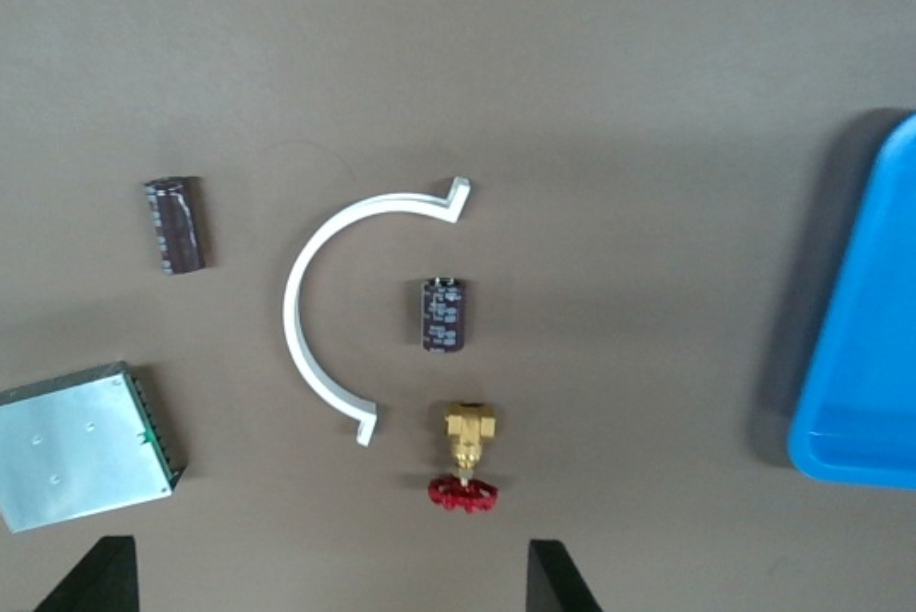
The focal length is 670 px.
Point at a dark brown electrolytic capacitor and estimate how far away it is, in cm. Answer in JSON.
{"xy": [168, 196], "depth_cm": 43.1}
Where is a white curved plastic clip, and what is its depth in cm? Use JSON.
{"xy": [446, 210], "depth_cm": 42.9}
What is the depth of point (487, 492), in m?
0.491
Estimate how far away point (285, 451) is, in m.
0.512
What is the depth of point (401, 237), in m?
0.461
